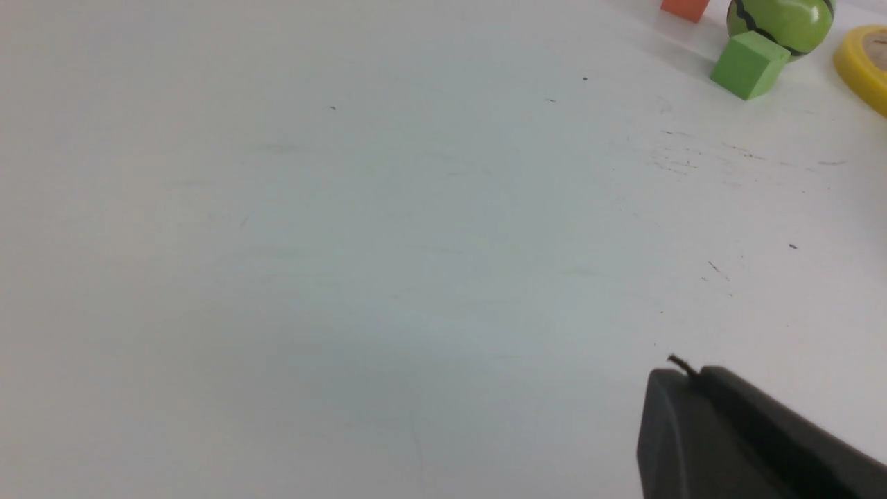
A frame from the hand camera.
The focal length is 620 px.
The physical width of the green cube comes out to 1.8 inches.
